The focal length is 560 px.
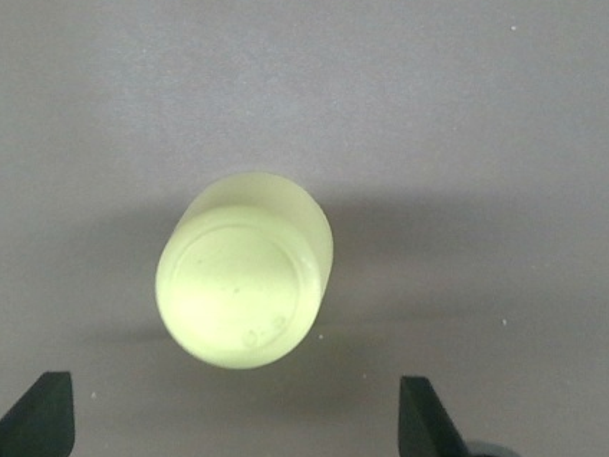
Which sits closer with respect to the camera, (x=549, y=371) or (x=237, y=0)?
(x=237, y=0)

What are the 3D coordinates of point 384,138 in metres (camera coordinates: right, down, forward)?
(0.038, -0.043, 0.263)

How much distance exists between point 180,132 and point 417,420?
179 millimetres

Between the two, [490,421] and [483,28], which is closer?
[483,28]

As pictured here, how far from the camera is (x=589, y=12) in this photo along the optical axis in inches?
10.10

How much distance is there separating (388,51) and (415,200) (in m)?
0.072

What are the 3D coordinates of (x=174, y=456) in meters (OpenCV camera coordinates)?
(-0.065, 0.113, 0.281)

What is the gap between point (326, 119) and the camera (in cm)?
26.2

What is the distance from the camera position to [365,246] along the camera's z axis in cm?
26.9

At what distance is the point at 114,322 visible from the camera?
27.3 centimetres

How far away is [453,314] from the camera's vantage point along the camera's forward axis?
27.4cm

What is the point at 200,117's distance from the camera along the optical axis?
10.26 inches

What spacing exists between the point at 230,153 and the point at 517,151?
0.136 metres

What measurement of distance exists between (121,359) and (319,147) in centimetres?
14.3

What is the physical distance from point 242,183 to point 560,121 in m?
0.152

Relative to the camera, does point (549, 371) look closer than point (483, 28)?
No

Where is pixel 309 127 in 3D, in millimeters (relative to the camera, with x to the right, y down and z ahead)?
(2, -48, 262)

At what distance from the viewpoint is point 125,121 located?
0.261m

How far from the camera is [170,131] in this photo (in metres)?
0.261

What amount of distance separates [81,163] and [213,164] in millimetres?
65

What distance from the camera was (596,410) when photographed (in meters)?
0.280
